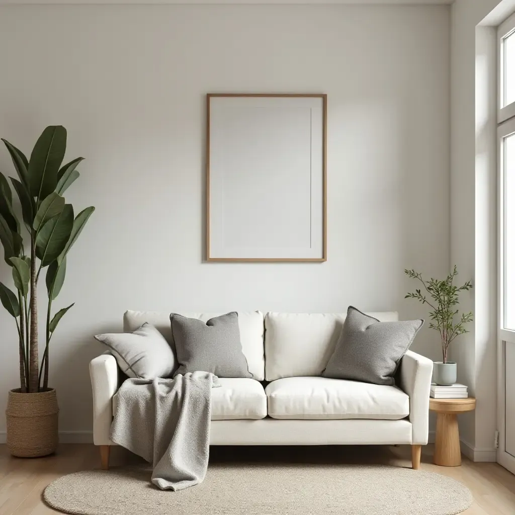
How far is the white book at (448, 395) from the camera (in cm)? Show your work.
Edges: (429, 394), (467, 396)
Real span ≈ 22.6 cm
Apparent span = sqrt((467 - 429)^2 + (396 - 394)^2) = 38 px
Focal length ≈ 590 px
Depth = focal length * real span / apparent span = 590 * 22.6 / 38 = 350.9 cm
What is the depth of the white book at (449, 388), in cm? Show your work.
Edges: (430, 387), (467, 387)
Real span ≈ 22.3 cm
Apparent span = 467 - 430 = 37 px
Depth = focal length * real span / apparent span = 590 * 22.3 / 37 = 355.6 cm
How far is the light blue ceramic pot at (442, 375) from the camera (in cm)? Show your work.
Edges: (432, 373), (456, 373)
Real span ≈ 14.6 cm
Apparent span = 456 - 432 = 24 px
Depth = focal length * real span / apparent span = 590 * 14.6 / 24 = 358.9 cm
